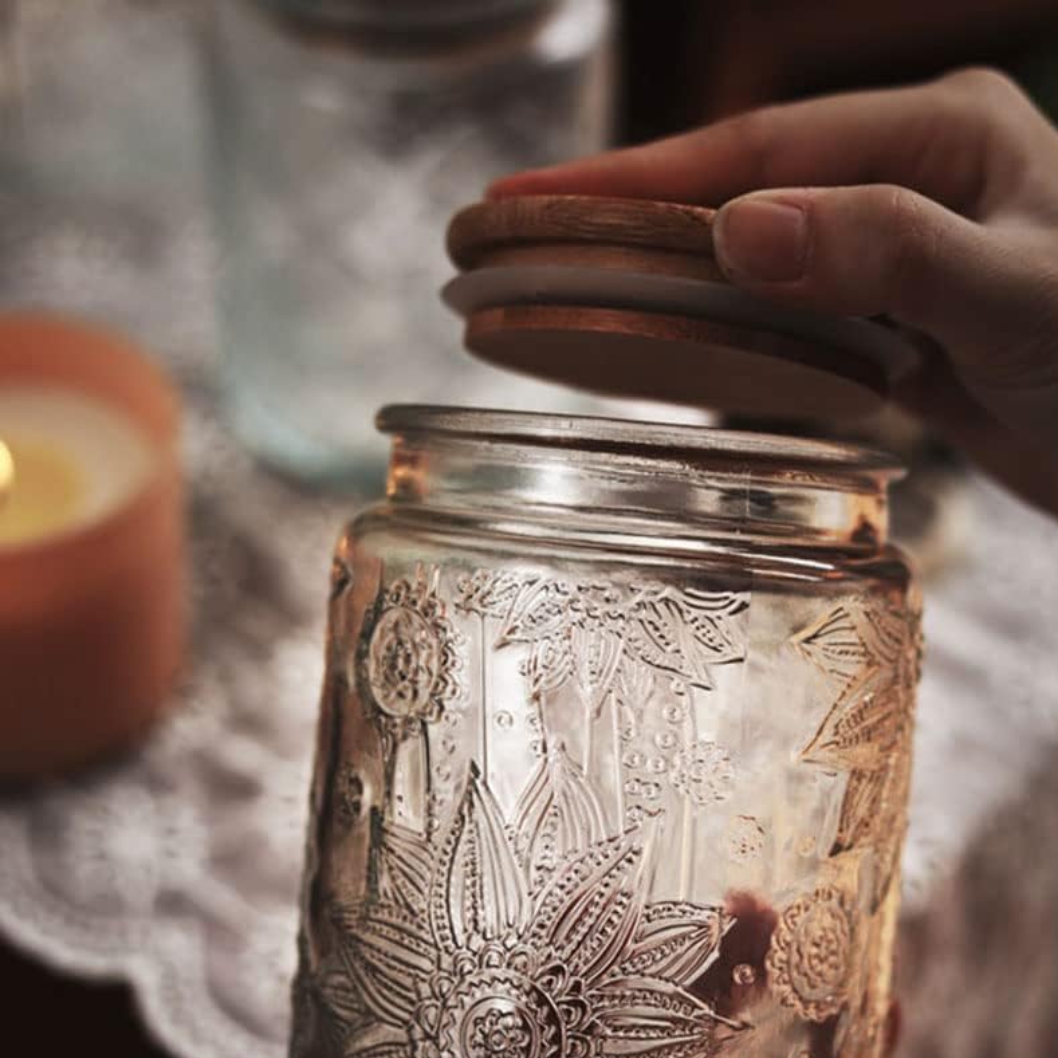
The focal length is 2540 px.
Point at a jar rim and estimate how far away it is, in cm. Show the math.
Location: (637, 436)
Endpoints: (380, 416), (907, 472)
Size in pixels = √((907 − 380)² + (472 − 416)²) = 530 px
True size ≈ 9.2 cm
Depth = focal length × true size ÷ size in pixels = 2540 × 9.2 ÷ 530 = 44.1 cm
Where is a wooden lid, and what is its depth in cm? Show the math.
Location: (651, 313)
Endpoints: (449, 248), (888, 385)
Size in pixels = √((888 − 449)² + (385 − 248)²) = 460 px
True size ≈ 8.3 cm
Depth = focal length × true size ÷ size in pixels = 2540 × 8.3 ÷ 460 = 45.8 cm
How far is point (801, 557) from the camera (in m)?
0.45
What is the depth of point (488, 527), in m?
0.45
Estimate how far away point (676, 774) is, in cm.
43.8
